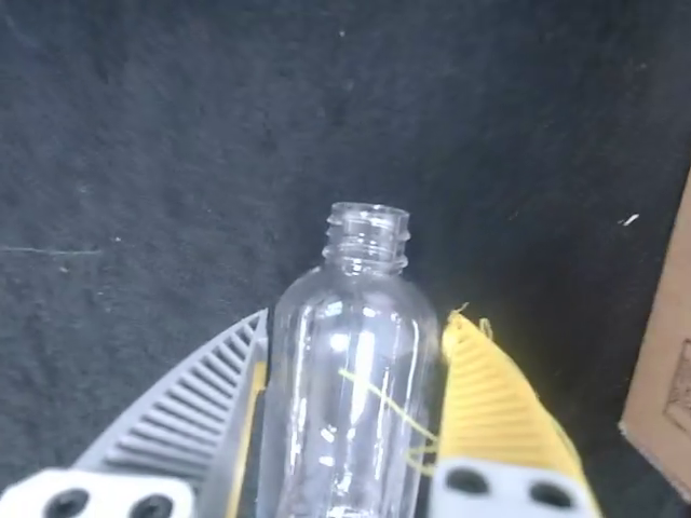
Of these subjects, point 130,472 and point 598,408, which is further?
point 598,408

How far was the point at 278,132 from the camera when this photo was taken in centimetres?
14.1

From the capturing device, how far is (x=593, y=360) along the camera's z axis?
0.525 feet

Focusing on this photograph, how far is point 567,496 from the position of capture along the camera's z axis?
0.243 ft

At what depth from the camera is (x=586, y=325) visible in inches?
6.17

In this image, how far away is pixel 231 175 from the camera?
0.471 ft

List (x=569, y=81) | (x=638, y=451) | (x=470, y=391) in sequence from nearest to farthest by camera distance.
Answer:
(x=470, y=391)
(x=569, y=81)
(x=638, y=451)

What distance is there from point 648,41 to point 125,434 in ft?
0.527

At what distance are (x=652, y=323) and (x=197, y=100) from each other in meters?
0.154

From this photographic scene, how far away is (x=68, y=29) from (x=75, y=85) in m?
0.015

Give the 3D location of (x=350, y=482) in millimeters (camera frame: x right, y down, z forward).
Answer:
(4, 52, 110)

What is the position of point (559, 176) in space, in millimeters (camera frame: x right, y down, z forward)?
(67, -22, 145)

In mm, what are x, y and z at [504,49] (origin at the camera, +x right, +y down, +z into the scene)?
(47, -55, 134)

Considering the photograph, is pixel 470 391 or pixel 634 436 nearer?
pixel 470 391

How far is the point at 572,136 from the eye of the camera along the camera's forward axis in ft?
0.464

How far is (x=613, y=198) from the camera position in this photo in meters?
0.146

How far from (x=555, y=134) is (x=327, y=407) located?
0.100m

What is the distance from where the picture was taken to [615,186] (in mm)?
146

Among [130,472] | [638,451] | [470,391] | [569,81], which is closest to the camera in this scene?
[130,472]

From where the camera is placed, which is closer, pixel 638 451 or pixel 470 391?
pixel 470 391

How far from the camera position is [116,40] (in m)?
0.134

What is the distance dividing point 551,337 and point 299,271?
0.273ft

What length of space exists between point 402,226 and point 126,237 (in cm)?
8.5
